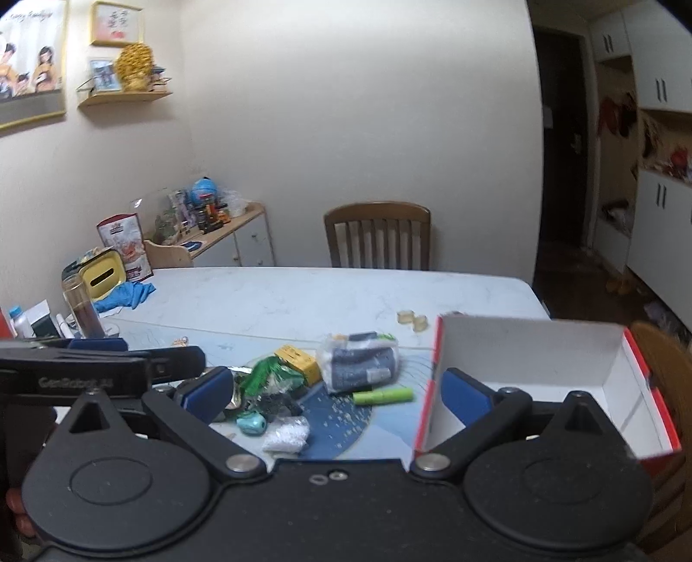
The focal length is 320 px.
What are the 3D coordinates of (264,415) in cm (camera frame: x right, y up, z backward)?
(-10.1, -15.9, -39.7)

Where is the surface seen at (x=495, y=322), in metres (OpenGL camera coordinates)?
(0.197, -0.034, -0.376)

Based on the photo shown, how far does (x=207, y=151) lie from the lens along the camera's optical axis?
1.408 m

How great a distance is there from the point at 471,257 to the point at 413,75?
0.844m

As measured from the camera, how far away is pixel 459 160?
1.193 m

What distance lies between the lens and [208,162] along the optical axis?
143.6cm

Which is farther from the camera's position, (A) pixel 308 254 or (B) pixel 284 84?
(A) pixel 308 254

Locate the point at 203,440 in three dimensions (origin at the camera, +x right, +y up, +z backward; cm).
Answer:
(-3.0, -3.2, -6.2)

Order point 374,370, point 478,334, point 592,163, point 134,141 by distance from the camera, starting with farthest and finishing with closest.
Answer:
point 592,163 → point 134,141 → point 374,370 → point 478,334

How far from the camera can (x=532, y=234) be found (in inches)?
49.41

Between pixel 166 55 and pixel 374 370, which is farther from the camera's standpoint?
pixel 166 55

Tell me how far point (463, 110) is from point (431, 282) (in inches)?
34.34

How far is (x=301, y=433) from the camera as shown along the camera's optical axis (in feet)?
1.160

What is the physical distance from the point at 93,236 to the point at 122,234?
18.7cm

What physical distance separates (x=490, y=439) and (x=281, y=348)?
459mm

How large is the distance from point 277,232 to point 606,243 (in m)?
2.727

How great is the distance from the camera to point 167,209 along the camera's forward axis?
1.194 meters

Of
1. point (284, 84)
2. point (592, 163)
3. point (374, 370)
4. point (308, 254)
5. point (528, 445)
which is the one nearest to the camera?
point (528, 445)

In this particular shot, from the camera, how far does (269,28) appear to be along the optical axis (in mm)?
1055

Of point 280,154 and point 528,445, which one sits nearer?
point 528,445

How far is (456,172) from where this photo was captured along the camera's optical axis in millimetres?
1224

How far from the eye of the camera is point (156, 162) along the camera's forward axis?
3.851 feet

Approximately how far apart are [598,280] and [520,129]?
5.730 feet
